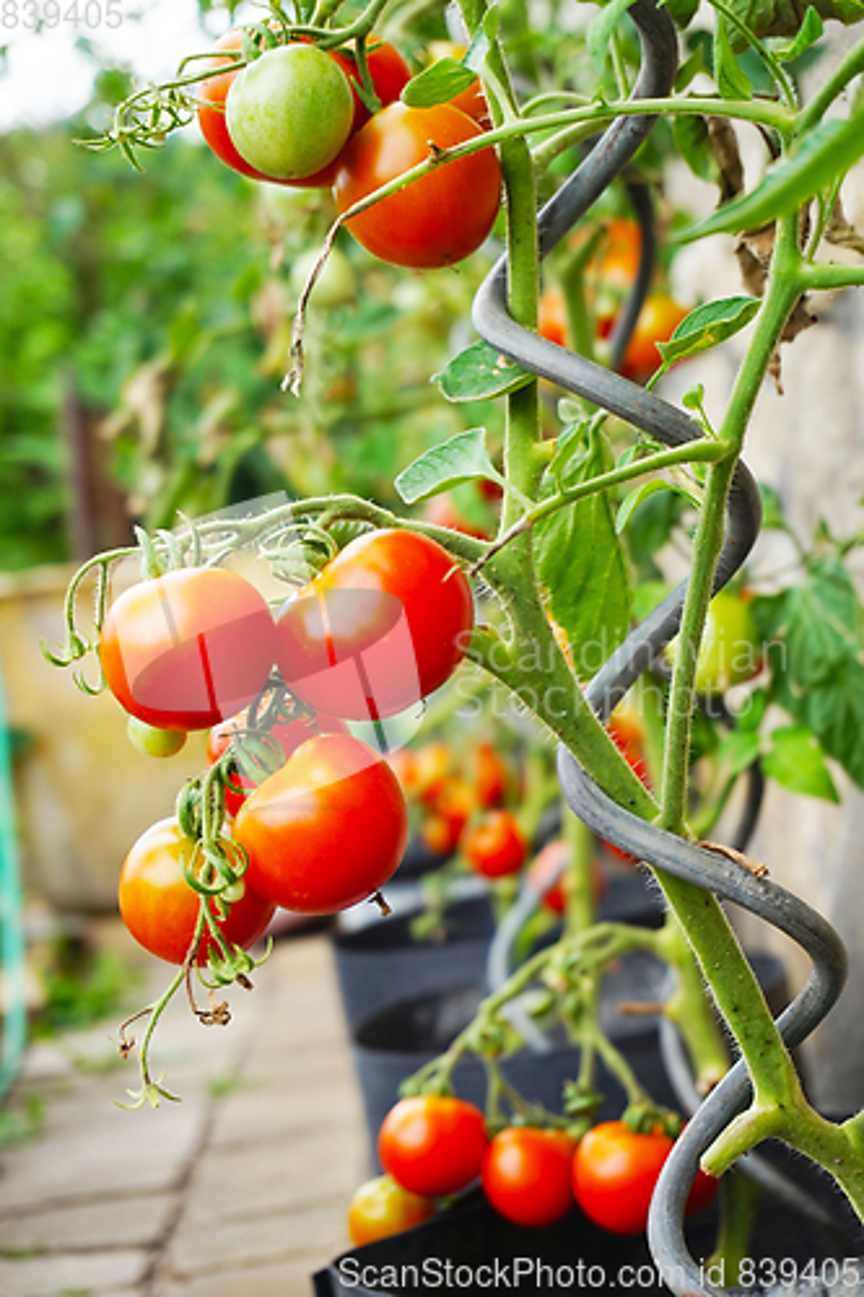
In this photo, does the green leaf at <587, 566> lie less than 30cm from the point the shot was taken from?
No.
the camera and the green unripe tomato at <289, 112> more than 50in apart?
No.
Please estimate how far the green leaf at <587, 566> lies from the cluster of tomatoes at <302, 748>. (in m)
0.138m.
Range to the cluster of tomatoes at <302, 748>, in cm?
55.7cm.
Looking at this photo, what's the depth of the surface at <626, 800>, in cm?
58.7cm.
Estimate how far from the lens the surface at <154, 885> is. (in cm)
56.1cm.
